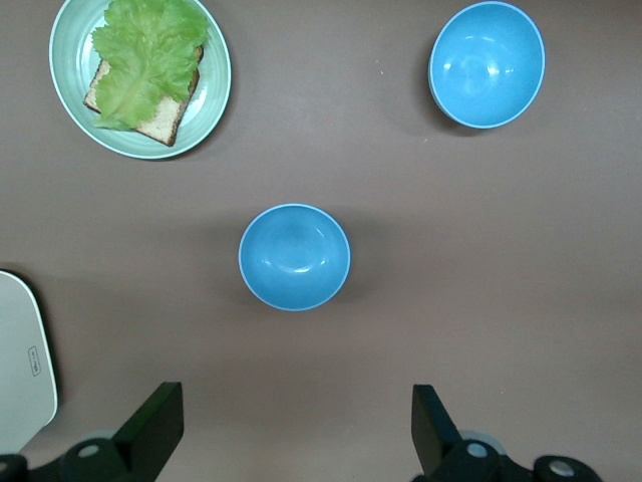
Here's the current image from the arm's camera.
So how far away from us is the point at <13, 352> in this picture? Answer: 45.5 cm
So how far away from us is the point at <448, 433> in this picture? Answer: 11.5 cm
So how far away from us is the point at <146, 304> in this picture? Answer: 52.3 cm
So how far away from us is the point at <264, 144> in this picture? Answer: 48.6 cm
